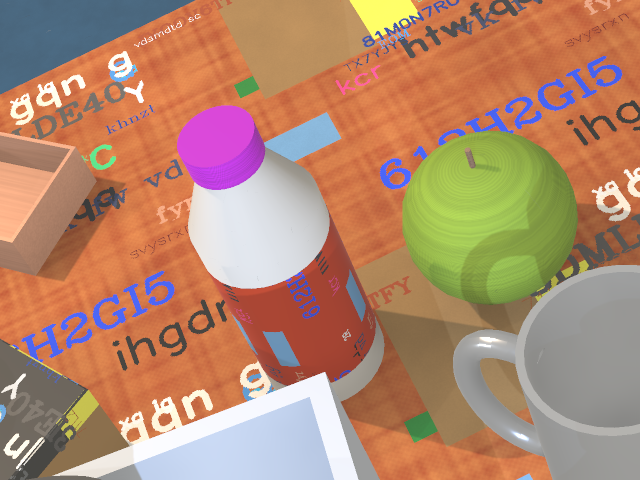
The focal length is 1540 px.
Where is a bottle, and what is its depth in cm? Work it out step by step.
Pixel: (277, 256)
Edges: (216, 284), (334, 225)
Span in the image = √((334 - 216)² + (284 - 225)²) = 132 px
Physical span ≈ 5.1 cm
Distance from the camera = focal length · physical span / span in the image = 1540 · 5.1 / 132 = 59.5 cm
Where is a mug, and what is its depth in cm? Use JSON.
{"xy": [570, 375], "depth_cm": 55.7}
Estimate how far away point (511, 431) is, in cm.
58.5
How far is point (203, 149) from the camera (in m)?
0.562
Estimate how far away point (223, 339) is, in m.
0.695
